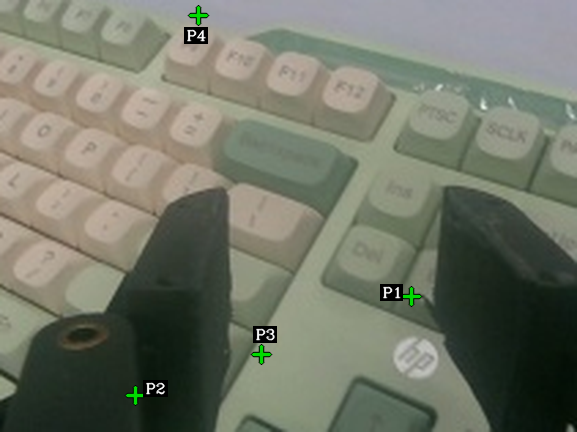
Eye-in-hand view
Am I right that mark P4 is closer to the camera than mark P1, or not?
nope

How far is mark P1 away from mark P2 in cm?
8.7 cm

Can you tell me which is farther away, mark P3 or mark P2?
mark P3

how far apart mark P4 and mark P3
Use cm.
18.1 cm

